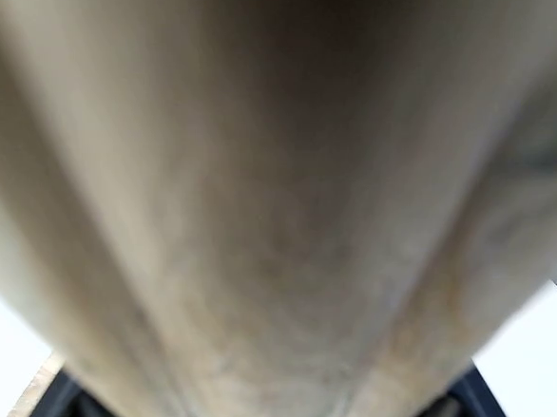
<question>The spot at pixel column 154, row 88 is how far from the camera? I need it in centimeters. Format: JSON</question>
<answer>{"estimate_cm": 7.3}</answer>
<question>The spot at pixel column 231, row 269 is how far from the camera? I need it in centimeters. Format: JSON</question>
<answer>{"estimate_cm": 7.1}</answer>
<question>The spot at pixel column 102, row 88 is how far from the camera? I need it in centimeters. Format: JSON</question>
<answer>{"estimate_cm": 7.7}</answer>
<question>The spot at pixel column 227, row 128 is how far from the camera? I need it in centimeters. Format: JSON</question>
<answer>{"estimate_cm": 7.1}</answer>
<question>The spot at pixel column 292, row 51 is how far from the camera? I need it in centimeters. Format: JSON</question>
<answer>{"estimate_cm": 6.3}</answer>
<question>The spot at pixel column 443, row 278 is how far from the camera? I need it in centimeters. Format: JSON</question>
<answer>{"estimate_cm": 7.4}</answer>
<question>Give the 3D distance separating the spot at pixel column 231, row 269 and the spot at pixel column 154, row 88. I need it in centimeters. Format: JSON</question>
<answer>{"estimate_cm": 4.8}</answer>
